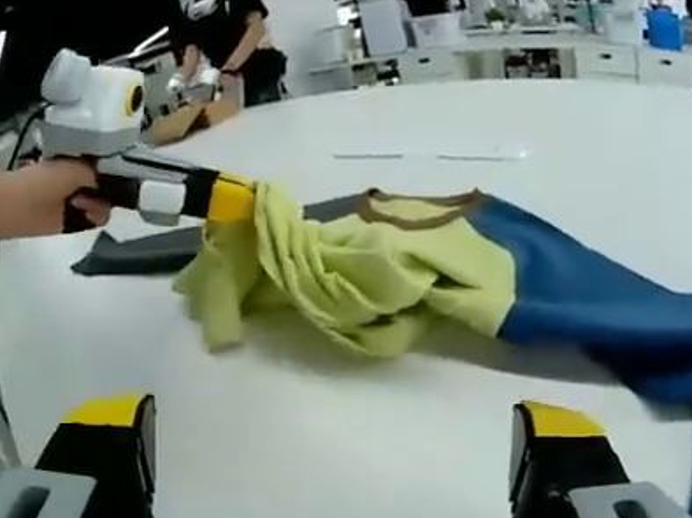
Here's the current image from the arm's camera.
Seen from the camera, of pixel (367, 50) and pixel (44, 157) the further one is pixel (367, 50).
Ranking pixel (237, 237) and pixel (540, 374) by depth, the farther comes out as pixel (237, 237).
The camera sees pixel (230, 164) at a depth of 0.708 m.
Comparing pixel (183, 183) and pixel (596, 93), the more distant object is pixel (596, 93).
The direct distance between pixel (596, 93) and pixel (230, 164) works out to 0.821 m.
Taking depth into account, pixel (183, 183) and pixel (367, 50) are 2.506 m apart.
